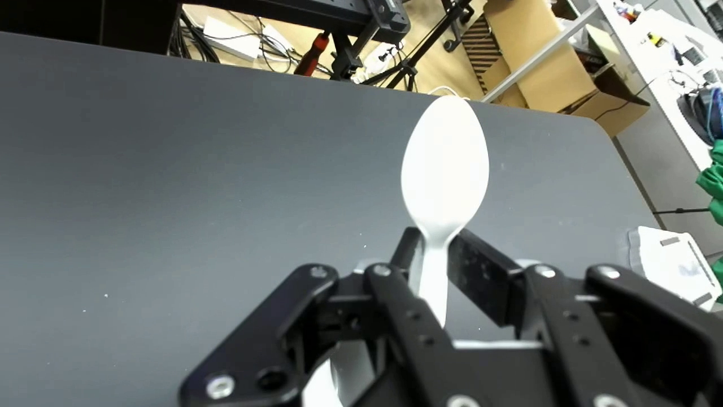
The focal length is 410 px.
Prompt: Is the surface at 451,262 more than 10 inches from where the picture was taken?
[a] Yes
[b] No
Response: [b]

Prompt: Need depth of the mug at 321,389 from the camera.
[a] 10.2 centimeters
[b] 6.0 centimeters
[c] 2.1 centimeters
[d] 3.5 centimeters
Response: [a]

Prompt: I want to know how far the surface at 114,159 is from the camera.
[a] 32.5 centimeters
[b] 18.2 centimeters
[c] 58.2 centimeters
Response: [a]

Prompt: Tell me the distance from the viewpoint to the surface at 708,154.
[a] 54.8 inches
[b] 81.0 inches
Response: [a]

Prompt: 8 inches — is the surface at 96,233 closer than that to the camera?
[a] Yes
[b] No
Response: [b]

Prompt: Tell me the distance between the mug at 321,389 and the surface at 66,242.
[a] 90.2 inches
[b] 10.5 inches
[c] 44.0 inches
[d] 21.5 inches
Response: [b]

